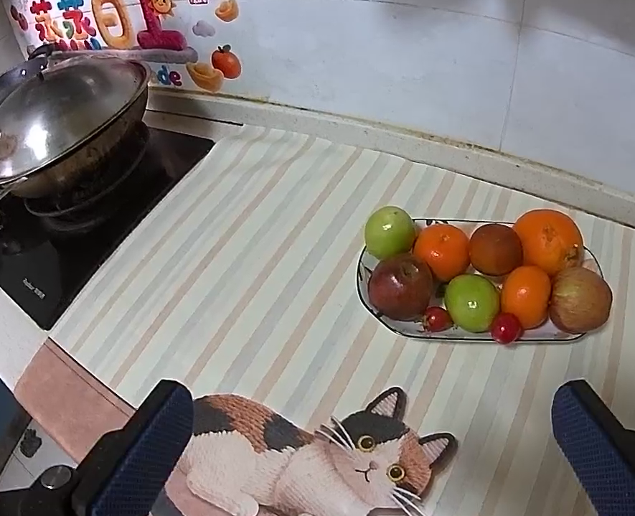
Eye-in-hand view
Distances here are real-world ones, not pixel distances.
How far is it from point <492, 16> over to point <295, 103>?
Approx. 33.6 cm.
Can you tell how far point <591, 346> is from the camera?
Approx. 39.3 cm.
How far from the camera would you say point <21, 230> is?
Approx. 63.7 cm.
camera distance: point <174, 405> less than point <492, 16>? Return a boolean.
True
